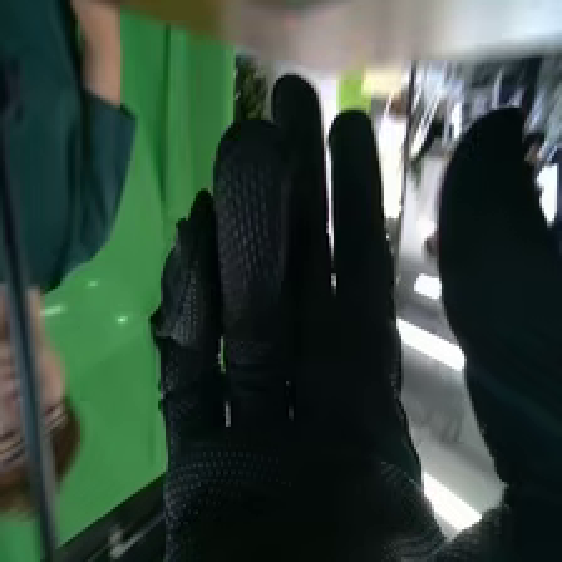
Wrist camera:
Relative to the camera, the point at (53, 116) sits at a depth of 0.6 meters.
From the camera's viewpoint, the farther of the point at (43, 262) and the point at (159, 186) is the point at (159, 186).
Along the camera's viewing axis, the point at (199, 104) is 1.3 meters out.
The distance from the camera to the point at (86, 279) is 1.1 meters.
